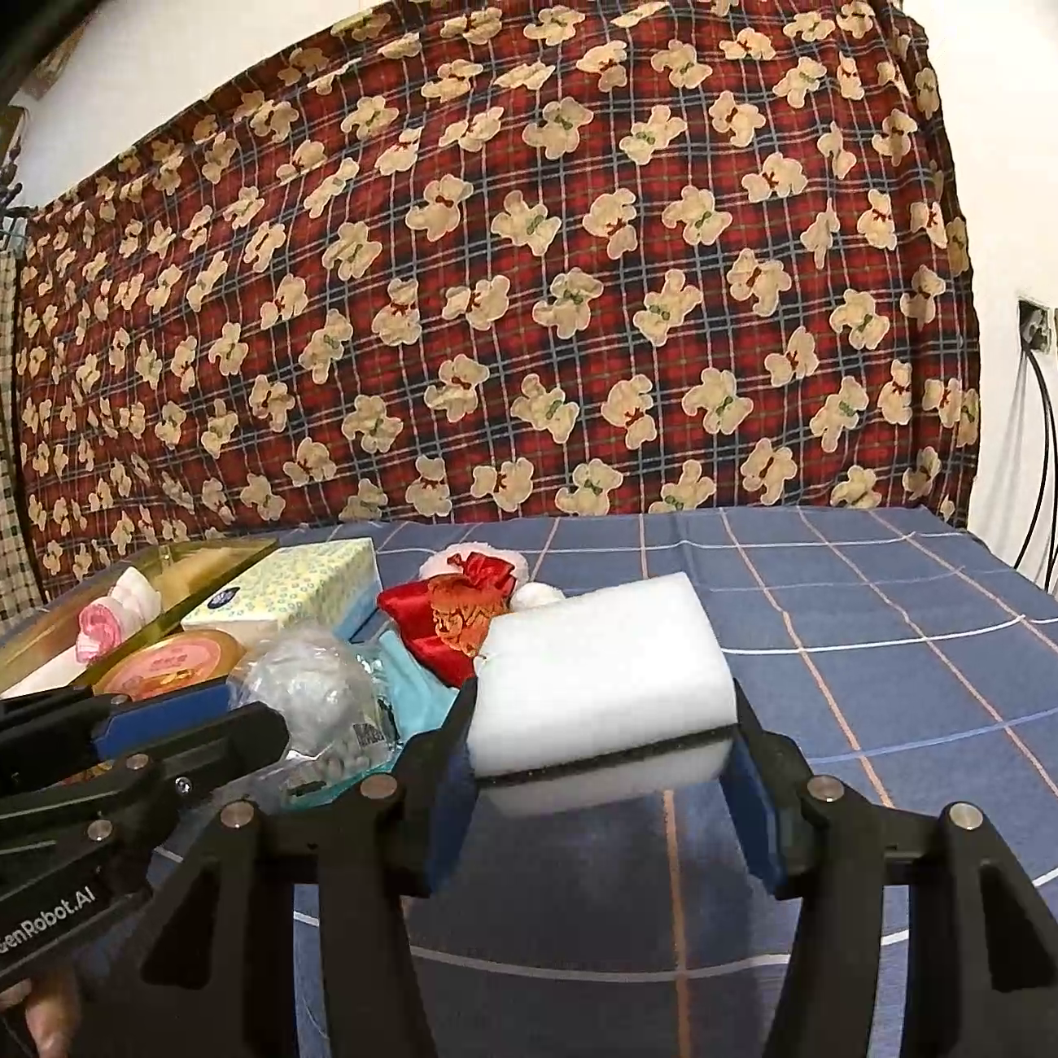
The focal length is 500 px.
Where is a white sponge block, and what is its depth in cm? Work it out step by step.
Pixel: (626, 666)
Endpoints: (476, 704), (719, 645)
Span in pixels = √((719 - 476)² + (704 - 645)²) = 250 px
True span ≈ 5.4 cm
Depth = focal length · true span / span in pixels = 500 · 5.4 / 250 = 10.8 cm
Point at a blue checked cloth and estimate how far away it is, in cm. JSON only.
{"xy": [929, 677], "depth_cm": 23.2}
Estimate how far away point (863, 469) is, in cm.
52.7
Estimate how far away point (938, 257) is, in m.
0.39
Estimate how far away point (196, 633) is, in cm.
20.6
